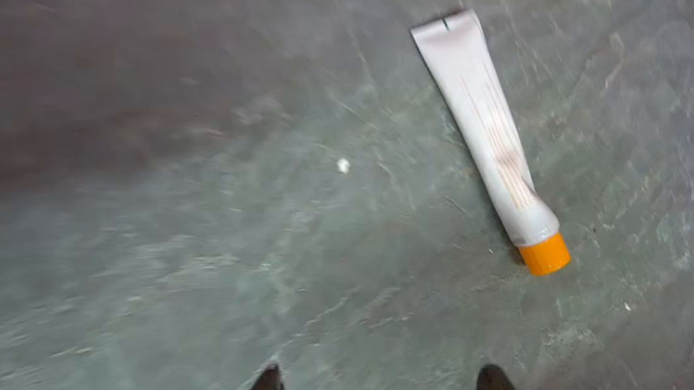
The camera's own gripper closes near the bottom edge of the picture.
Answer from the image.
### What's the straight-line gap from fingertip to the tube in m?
Estimated at 0.21 meters.

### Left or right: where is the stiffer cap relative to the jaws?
Right, that's it.

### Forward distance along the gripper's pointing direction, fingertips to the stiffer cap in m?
The stiffer cap: 0.15 meters.

